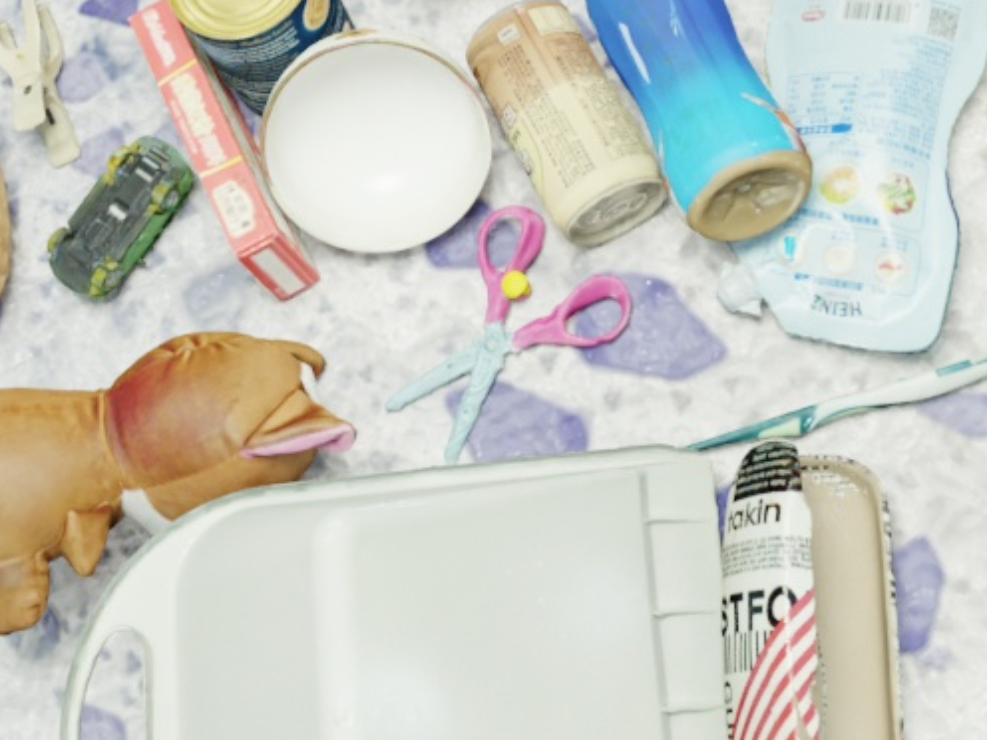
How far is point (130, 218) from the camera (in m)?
0.94
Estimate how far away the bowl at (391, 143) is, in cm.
91.2
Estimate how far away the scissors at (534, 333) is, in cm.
88.5
